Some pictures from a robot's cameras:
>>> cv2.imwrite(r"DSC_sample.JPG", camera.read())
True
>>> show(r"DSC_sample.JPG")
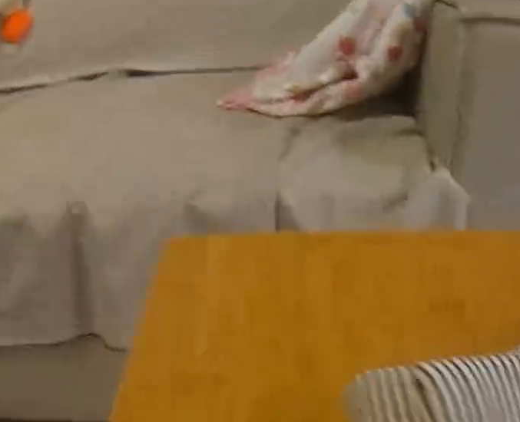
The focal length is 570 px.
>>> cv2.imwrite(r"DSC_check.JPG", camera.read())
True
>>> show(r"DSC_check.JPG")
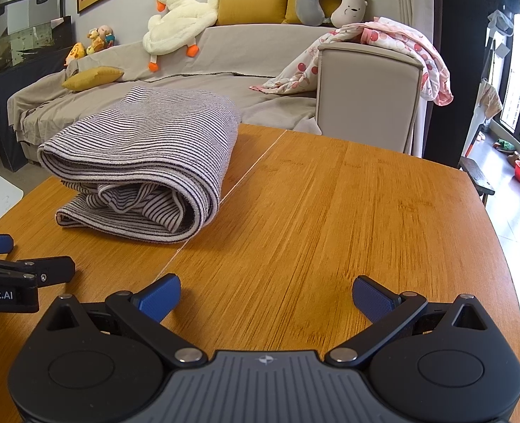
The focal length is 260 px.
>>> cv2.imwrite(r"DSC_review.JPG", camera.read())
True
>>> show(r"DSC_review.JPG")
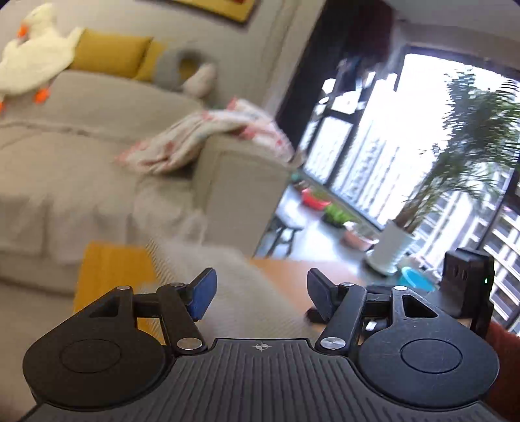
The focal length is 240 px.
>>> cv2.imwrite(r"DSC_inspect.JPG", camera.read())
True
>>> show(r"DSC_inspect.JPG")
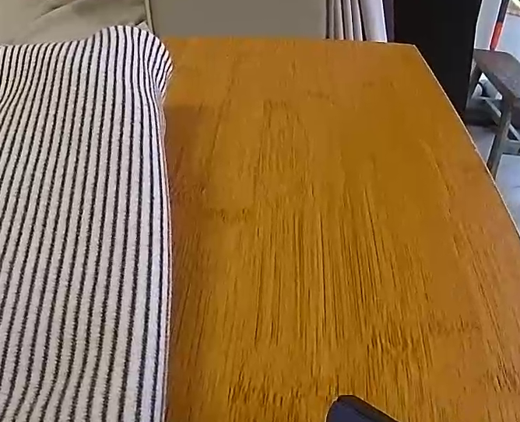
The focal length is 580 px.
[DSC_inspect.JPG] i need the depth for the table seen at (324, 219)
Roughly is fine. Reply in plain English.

Roughly 9in from the viewpoint.

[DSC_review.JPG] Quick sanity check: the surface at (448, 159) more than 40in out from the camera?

Yep.

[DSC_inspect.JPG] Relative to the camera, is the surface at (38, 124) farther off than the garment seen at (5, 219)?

Yep.

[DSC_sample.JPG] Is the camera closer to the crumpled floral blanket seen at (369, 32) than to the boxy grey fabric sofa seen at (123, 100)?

Yep.

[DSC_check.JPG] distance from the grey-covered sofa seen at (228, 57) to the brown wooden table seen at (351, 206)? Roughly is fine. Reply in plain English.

Around 47in.

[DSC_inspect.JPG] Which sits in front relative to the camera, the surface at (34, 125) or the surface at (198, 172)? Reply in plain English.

The surface at (34, 125), I think.

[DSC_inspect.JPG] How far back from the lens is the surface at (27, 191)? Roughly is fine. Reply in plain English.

Its depth is about 8in.

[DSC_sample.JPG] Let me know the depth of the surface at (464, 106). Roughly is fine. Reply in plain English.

23in from the camera.

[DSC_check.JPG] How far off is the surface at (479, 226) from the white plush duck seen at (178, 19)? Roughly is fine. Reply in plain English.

About 62in.

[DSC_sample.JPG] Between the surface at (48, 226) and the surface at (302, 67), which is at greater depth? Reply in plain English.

The surface at (302, 67) is more distant.

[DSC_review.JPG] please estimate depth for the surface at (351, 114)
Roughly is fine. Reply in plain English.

Close to 104in.

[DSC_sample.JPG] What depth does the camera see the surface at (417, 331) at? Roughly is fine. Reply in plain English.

Somewhere near 10in.

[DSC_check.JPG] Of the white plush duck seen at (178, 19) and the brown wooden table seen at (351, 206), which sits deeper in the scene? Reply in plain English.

The white plush duck sits farther back.

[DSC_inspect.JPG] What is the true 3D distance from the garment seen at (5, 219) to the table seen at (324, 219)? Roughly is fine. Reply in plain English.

Best guess: 5in.

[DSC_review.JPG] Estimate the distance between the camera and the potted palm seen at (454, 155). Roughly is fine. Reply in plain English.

It's 54in away.

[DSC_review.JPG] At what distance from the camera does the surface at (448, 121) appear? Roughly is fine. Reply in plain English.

I'd estimate 55in.

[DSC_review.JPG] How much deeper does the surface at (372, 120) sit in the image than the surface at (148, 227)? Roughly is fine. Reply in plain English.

Just about 72in.

